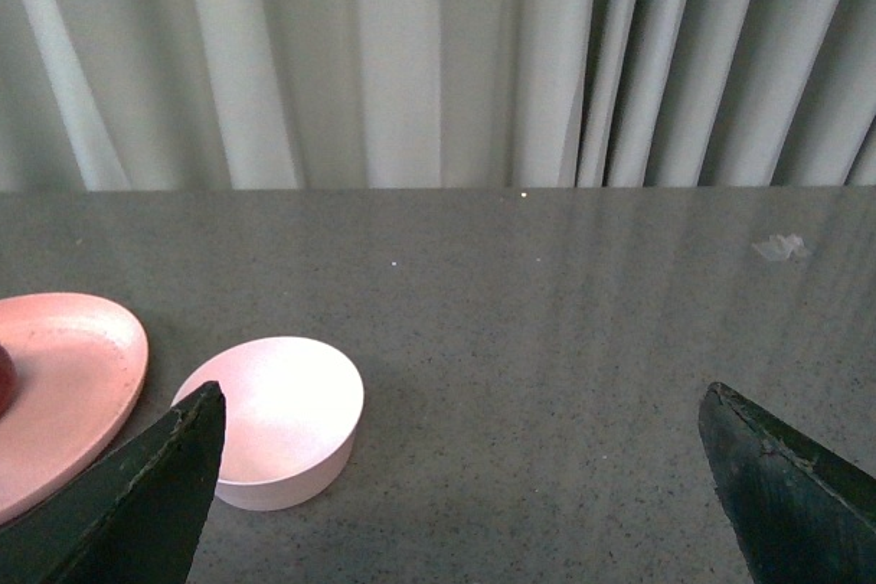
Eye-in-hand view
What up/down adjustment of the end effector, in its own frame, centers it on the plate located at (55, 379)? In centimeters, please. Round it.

down by 22

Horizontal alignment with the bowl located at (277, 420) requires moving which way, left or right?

left

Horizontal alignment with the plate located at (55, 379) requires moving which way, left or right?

left

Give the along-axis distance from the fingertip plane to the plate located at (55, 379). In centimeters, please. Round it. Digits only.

26

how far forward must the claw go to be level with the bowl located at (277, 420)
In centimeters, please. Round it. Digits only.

22

